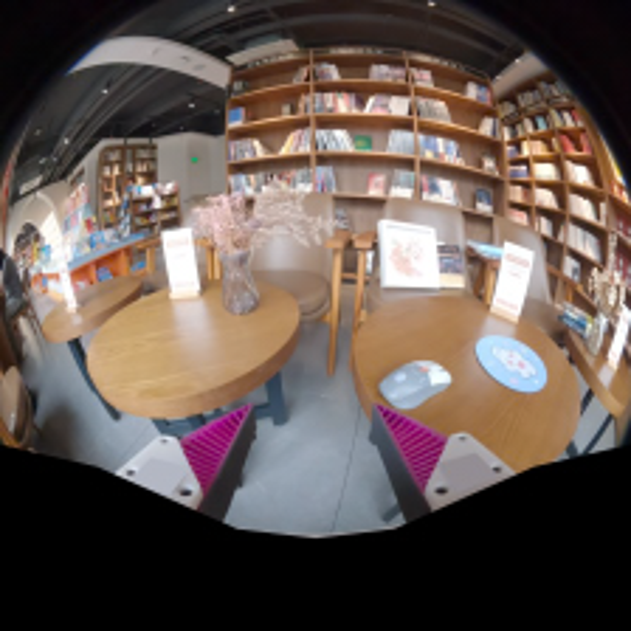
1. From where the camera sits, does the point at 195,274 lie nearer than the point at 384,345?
no
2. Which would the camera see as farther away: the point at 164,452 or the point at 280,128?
point at 280,128
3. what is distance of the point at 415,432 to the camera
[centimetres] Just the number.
11.1
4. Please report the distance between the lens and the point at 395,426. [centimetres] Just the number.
12.1
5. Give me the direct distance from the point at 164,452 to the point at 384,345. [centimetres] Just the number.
44.1
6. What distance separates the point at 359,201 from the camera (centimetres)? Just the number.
207.4
